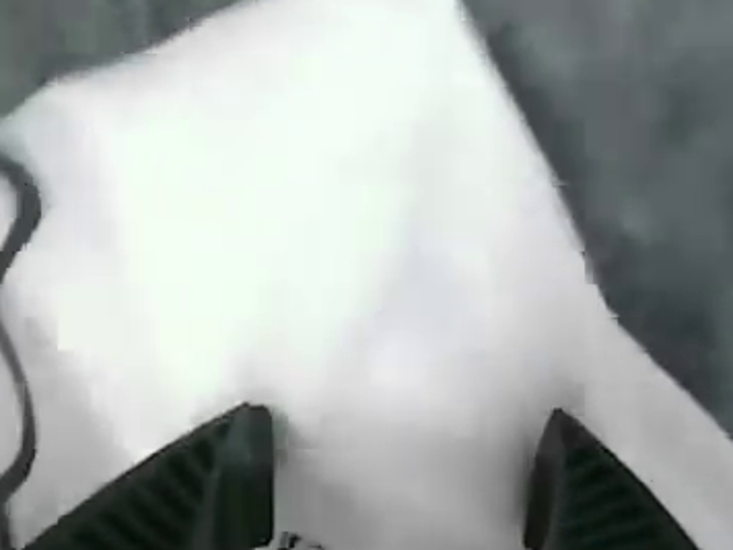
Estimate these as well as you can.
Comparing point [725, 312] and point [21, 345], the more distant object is point [725, 312].
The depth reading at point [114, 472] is 12.6 centimeters.
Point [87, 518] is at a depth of 10.2 centimeters.
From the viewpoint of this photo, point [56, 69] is 12.7 centimeters away.
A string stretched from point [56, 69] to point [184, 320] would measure 3.9 centimeters.
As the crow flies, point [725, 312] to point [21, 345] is 10.7 centimeters.
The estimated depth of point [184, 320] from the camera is 13.2 centimeters.
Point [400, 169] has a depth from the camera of 13.6 centimeters.
